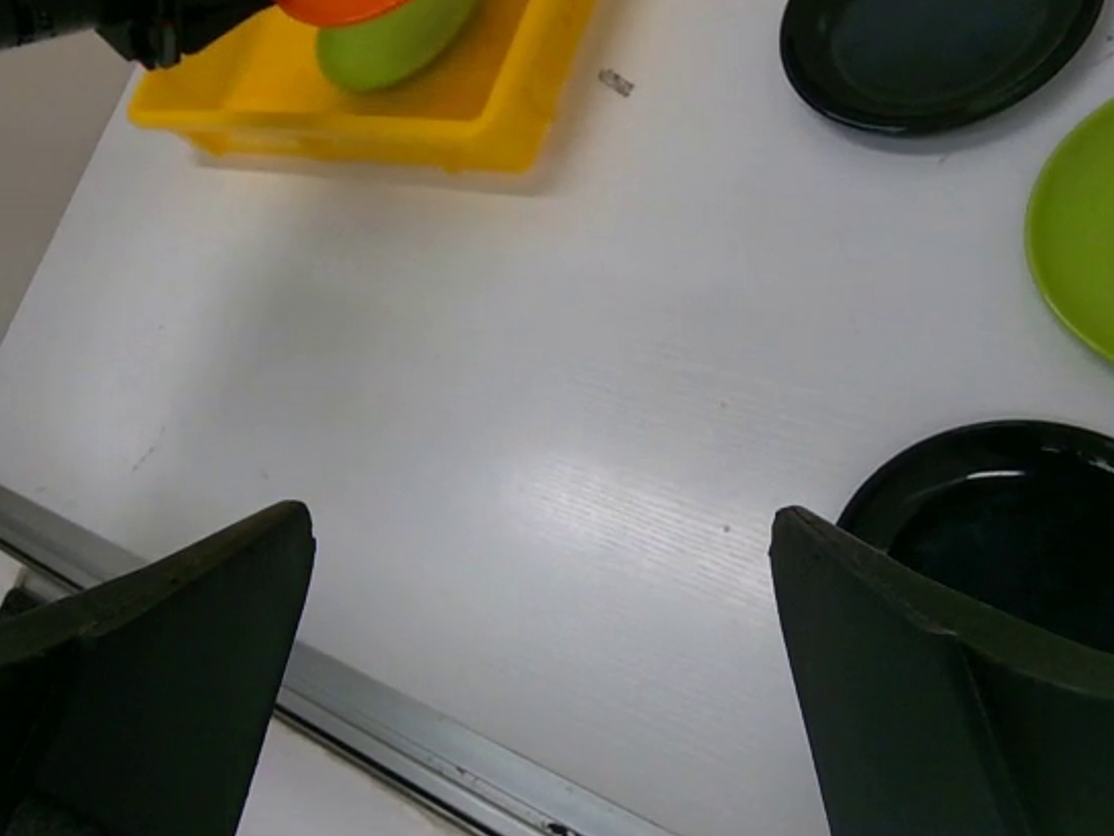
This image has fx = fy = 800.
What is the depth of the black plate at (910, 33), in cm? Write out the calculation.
Actual size ≈ 14.3 cm
Opposite edges: (782, 35), (1086, 35)
Apparent size = 1086 - 782 = 304 px
Depth = focal length * actual size / apparent size = 800 * 14.3 / 304 = 37.6 cm
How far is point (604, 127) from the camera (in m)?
0.489
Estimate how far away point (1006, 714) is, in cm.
6.9
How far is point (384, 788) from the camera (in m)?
0.408
